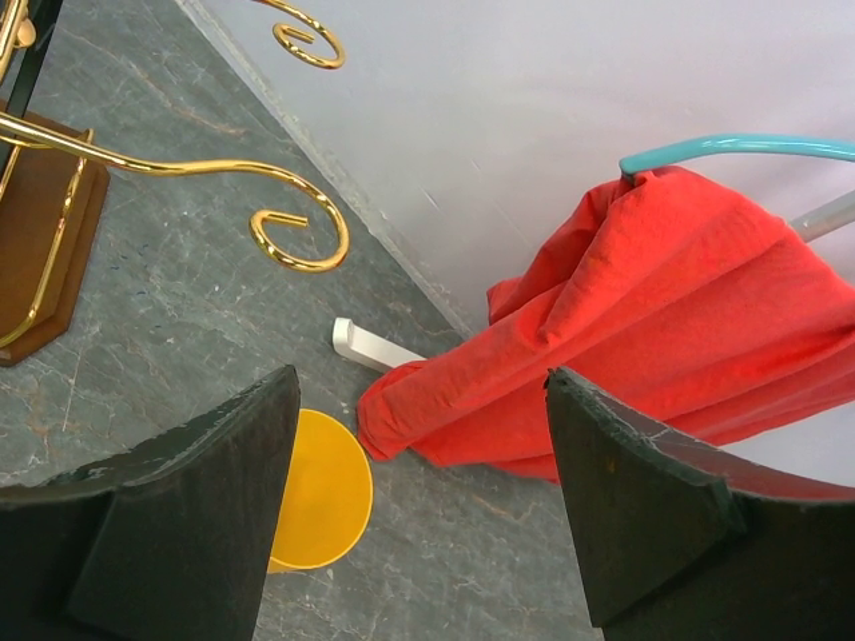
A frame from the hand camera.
- Measuring the gap starting at the gripper and ending at the yellow cup, which direction would the ruler point, from the camera's view, left or right? Answer in JSON.
- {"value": "left"}
- If the gripper moved sideways into the yellow cup, which side of the gripper, right or left, would trail behind the contact, as the camera sees it? Answer in JSON.
- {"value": "right"}
